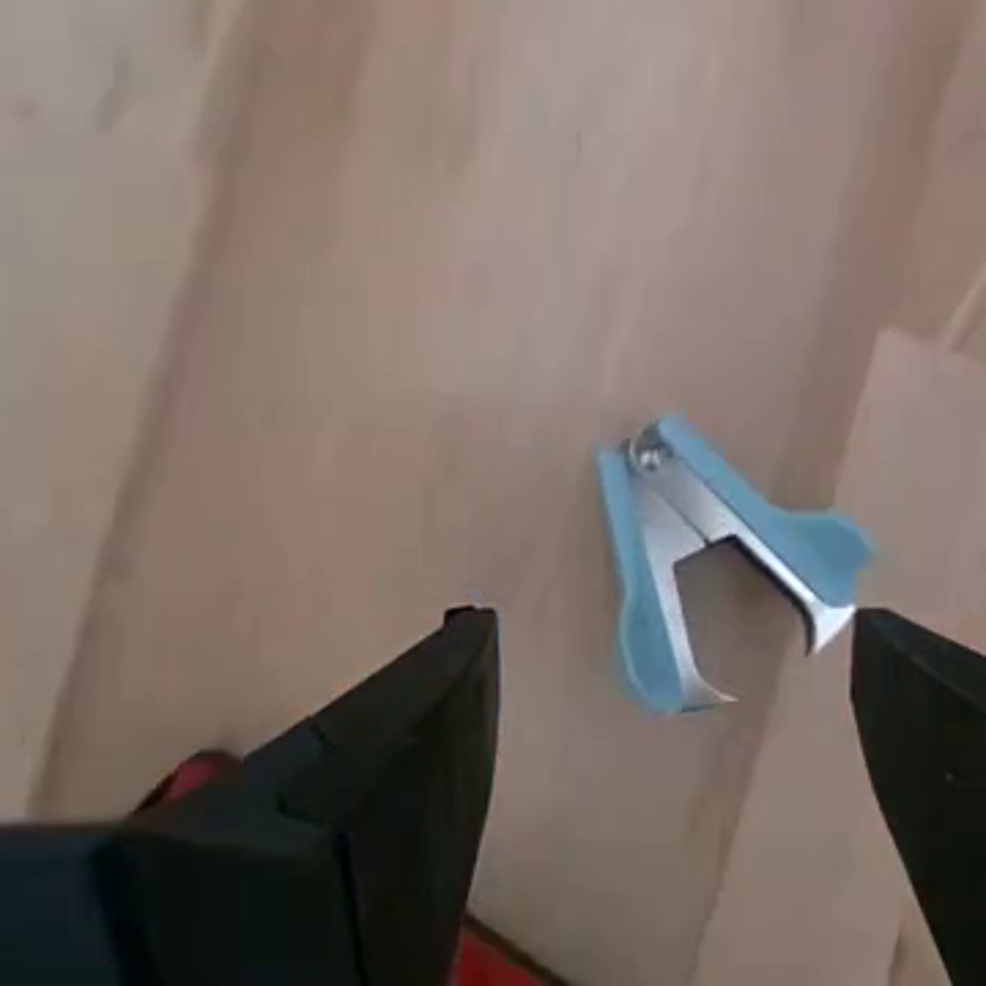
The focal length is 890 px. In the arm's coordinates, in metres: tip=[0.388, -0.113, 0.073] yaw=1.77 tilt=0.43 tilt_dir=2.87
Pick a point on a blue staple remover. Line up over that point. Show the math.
Blue staple remover: pixel (683, 499)
Where the gripper would land: (576, 605)
Error right in the picture ≈ 0.019 m
Error up in the picture ≈ 0.022 m
Picture right, in the arm's axes = (cos(yaw), sin(yaw)) = (cos(1.77), sin(1.77)) = (-0.198, 0.980)
Picture up, in the arm's axes = (-sin(yaw), cos(yaw)) = (-0.980, -0.198)
Move = error right * picture right + error up * picture up = 0.019 * (-0.198, 0.980) + 0.022 * (-0.980, -0.198) = (-0.025, 0.014) m
Goal = tip + move = (0.388, -0.113) + (-0.025, 0.014) = (0.363, -0.099) m
Length of the move = sqrt((-0.025)^2 + 0.014^2) = 0.029 m
Lined up before the move (within 0.02 m)? 0.029 >= 0.02, so no
